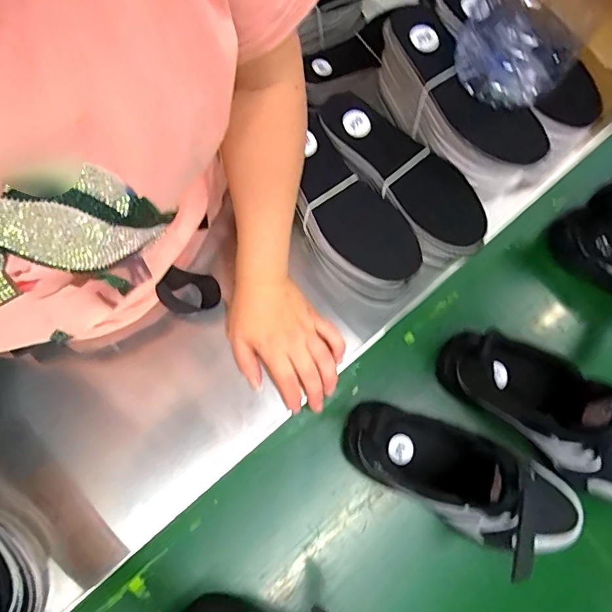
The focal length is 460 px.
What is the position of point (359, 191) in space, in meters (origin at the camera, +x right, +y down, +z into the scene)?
(0.052, -0.112, 0.452)

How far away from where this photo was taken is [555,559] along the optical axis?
0.434 metres

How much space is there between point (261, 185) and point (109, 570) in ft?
1.508

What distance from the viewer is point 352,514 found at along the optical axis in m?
0.438

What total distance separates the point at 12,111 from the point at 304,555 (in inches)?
16.12

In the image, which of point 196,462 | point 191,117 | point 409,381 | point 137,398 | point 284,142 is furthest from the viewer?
point 196,462

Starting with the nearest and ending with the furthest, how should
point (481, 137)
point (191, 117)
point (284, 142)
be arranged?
point (191, 117) → point (284, 142) → point (481, 137)

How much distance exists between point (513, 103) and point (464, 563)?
44.5 cm

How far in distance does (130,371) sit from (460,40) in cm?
49.8

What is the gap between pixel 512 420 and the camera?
0.422m

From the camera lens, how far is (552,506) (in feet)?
1.338

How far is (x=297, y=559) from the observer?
1.392 ft

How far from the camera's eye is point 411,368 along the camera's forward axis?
48.6 cm

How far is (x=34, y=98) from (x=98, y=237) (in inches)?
3.07

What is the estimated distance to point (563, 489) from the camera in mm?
411

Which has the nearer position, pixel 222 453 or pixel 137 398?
pixel 137 398

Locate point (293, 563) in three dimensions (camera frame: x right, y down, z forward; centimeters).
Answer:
(-1.1, 23.7, 42.3)

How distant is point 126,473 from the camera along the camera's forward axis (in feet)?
2.336

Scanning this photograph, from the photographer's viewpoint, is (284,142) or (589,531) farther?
(589,531)

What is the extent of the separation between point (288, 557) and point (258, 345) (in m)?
0.198

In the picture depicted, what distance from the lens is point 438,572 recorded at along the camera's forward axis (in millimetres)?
450

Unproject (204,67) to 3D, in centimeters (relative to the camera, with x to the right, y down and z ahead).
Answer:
(-5.1, -12.0, 23.2)

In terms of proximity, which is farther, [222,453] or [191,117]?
[222,453]
